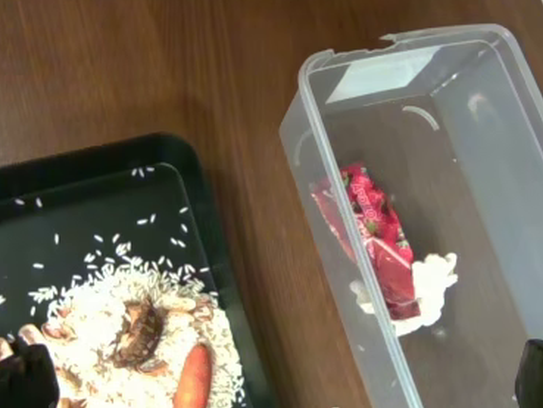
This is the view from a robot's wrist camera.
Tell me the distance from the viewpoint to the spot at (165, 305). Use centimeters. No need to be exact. Approximately 34 centimeters
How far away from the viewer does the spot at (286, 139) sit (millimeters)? Approximately 396 millimeters
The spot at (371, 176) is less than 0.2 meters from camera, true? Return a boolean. False
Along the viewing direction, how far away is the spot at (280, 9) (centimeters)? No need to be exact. Approximately 44 centimeters
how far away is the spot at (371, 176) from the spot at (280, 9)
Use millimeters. Approximately 175 millimeters
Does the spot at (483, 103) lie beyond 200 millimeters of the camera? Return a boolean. True
